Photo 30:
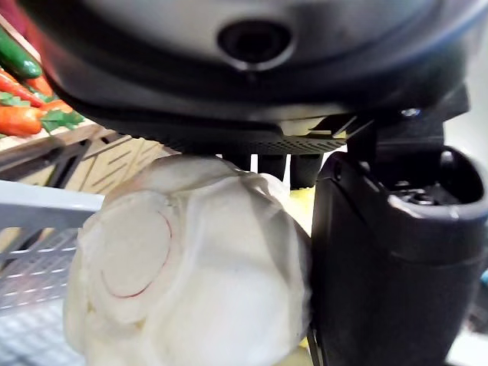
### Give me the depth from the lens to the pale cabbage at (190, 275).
~6.1 cm

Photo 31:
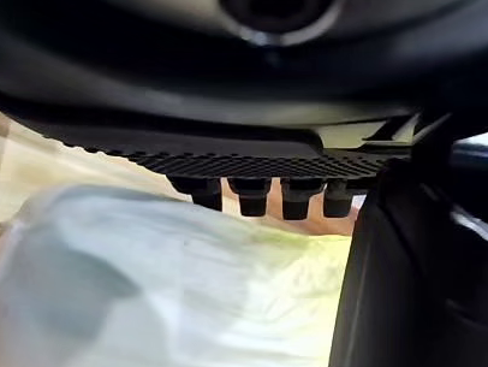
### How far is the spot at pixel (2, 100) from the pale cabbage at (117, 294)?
~6.6 cm

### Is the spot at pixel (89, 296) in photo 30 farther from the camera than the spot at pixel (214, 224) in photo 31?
No

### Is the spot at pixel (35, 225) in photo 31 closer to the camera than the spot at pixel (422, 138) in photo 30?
No

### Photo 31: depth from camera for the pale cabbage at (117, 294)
~10.8 cm

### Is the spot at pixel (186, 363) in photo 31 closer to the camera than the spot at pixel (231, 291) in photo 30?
No

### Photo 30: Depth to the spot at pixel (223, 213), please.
~6.8 cm

